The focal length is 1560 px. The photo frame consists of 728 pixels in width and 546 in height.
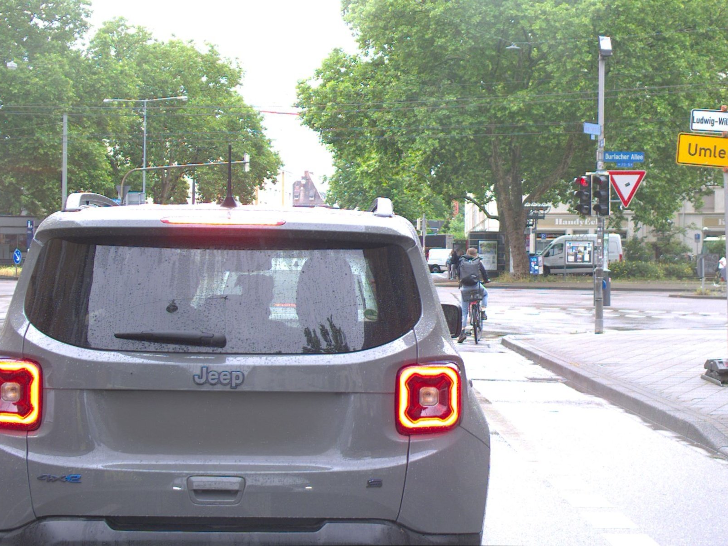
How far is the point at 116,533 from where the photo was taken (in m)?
4.71

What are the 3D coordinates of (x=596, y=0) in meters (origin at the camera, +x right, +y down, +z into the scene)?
(10.94, -12.75, 73.28)

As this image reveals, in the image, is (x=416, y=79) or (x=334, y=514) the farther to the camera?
(x=416, y=79)

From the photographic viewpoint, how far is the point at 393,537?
4777 mm

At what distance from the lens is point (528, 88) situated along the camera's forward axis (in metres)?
76.5

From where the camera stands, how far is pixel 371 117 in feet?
246

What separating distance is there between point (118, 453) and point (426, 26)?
67744 millimetres

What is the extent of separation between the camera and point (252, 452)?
4819 millimetres

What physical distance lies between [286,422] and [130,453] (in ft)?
1.59

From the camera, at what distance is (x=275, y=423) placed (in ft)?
15.8

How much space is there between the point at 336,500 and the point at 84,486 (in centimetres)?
78

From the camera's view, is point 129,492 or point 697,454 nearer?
point 129,492

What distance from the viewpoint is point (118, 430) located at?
479cm

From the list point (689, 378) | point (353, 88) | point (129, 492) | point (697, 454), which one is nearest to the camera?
point (129, 492)

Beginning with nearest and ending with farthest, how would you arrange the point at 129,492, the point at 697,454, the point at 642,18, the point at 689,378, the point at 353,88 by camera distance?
1. the point at 129,492
2. the point at 697,454
3. the point at 689,378
4. the point at 642,18
5. the point at 353,88

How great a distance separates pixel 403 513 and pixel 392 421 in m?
0.29

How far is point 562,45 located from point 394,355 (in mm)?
75609

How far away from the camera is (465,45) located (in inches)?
2777

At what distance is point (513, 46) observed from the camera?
252 ft

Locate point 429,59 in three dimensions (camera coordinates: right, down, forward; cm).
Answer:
(303, -985, 7233)

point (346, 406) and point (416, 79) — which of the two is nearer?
point (346, 406)

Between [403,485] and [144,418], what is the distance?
2.70ft

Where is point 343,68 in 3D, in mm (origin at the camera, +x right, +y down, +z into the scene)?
(-993, -10045, 77276)
